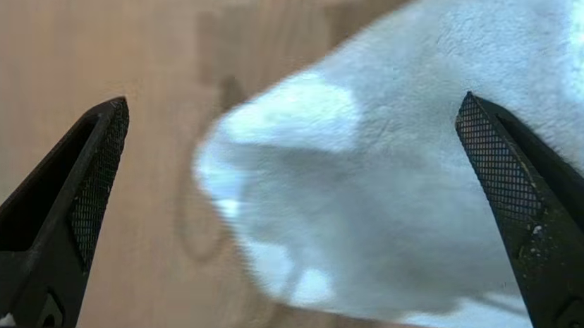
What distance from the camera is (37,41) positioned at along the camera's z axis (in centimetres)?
23.6

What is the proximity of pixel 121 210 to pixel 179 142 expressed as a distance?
2.78 inches

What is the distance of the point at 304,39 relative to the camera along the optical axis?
191mm

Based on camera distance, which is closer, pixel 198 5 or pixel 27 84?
pixel 198 5

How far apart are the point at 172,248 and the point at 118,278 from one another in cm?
6.1

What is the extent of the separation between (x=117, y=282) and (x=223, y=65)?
181 mm

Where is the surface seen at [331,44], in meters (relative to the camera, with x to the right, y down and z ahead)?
(0.016, -0.050, 0.189)

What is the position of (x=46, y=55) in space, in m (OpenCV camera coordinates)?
(-0.138, -0.061, 0.238)

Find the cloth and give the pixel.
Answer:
[426,185]

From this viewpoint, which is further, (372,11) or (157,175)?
(157,175)

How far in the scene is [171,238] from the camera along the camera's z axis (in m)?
0.271

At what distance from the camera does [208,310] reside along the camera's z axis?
0.288 metres

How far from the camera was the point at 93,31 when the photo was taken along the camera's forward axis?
22.2 centimetres

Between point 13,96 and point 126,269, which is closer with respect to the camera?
point 13,96

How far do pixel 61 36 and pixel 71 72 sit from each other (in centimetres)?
2.0

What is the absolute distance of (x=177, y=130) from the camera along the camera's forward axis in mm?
234

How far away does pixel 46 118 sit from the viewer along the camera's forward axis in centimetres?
25.9

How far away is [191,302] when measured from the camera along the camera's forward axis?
0.954ft
